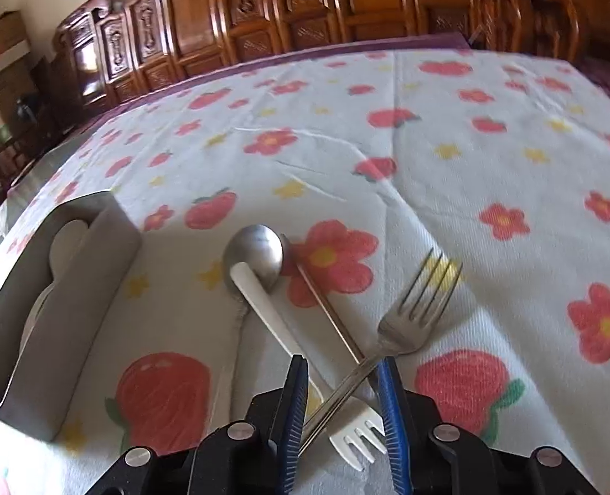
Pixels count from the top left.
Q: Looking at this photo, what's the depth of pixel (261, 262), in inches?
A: 8.3 in
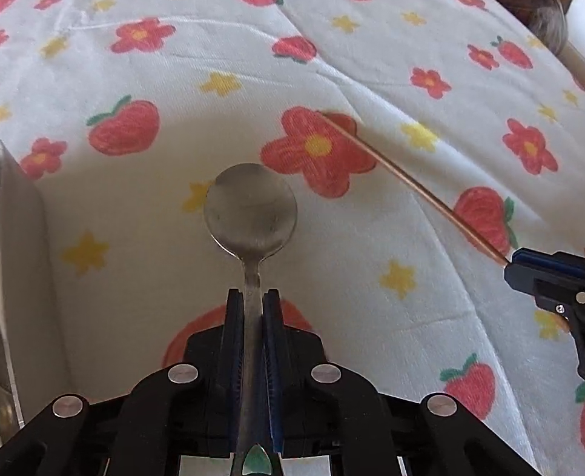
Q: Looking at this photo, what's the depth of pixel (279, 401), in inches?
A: 3.1 in
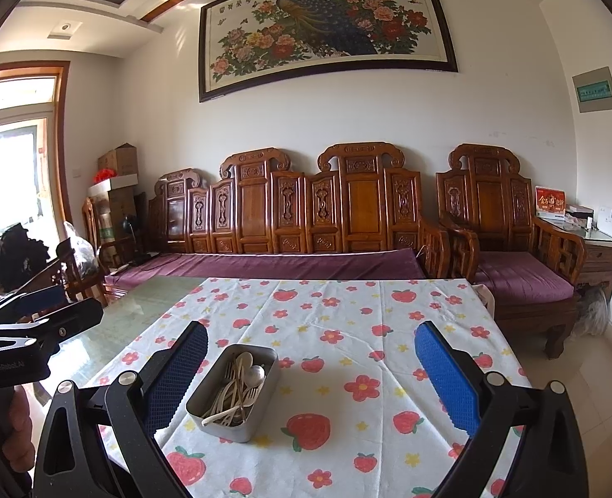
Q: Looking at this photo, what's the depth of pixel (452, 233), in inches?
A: 38.0 in
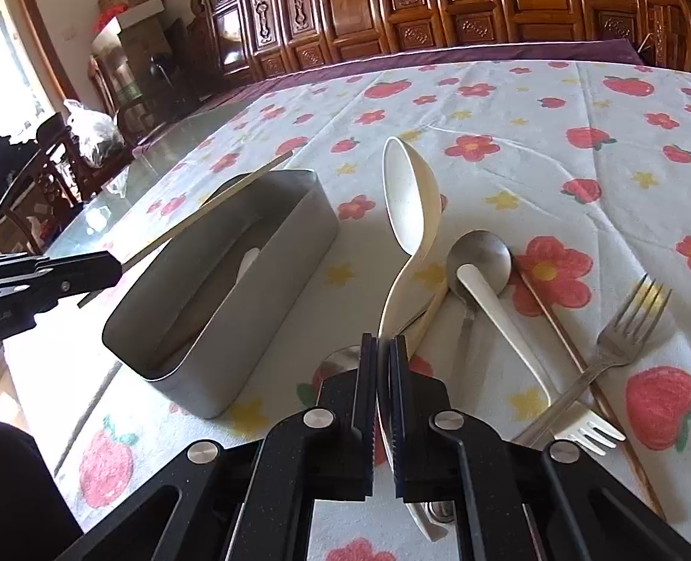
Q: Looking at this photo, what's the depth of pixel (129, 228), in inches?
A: 20.3 in
